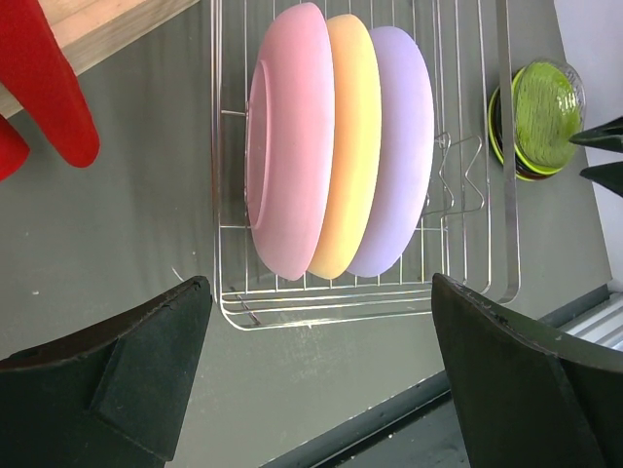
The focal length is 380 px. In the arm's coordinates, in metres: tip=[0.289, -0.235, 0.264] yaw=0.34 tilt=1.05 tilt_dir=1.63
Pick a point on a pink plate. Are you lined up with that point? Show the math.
Pink plate: at (293, 93)
Where the gripper would land if it went straight down: (211, 281)
Offset right in the image ≈ 0.007 m
Offset up in the image ≈ 0.103 m
Image right, in the arm's axes = (cos(yaw), sin(yaw)) = (cos(0.34), sin(0.34)) = (0.943, 0.333)
Image up, in the arm's axes = (-sin(yaw), cos(yaw)) = (-0.333, 0.943)
Move = offset right * image right + offset up * image up = 0.007 * (0.943, 0.333) + 0.103 * (-0.333, 0.943) = (-0.028, 0.099) m
Target = tip + move = (0.289, -0.235) + (-0.028, 0.099) = (0.261, -0.136) m
Length of the move = sqrt((-0.028)^2 + 0.099^2) = 0.103 m
Lined up (within 0.02 m)? 0.103 >= 0.02, so no
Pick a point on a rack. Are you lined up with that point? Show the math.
Rack: at (451, 244)
Where the gripper would land if it went straight down: (211, 281)
Offset right in the image ≈ 0.307 m
Offset up in the image ≈ 0.047 m
Image right, in the arm's axes = (cos(yaw), sin(yaw)) = (cos(0.34), sin(0.34)) = (0.943, 0.333)
Image up, in the arm's axes = (-sin(yaw), cos(yaw)) = (-0.333, 0.943)
Move = offset right * image right + offset up * image up = 0.307 * (0.943, 0.333) + 0.047 * (-0.333, 0.943) = (0.274, 0.147) m
Target = tip + move = (0.289, -0.235) + (0.274, 0.147) = (0.563, -0.088) m
Length of the move = sqrt(0.274^2 + 0.147^2) = 0.311 m
Lined up (within 0.02 m)? 0.311 >= 0.02, so no
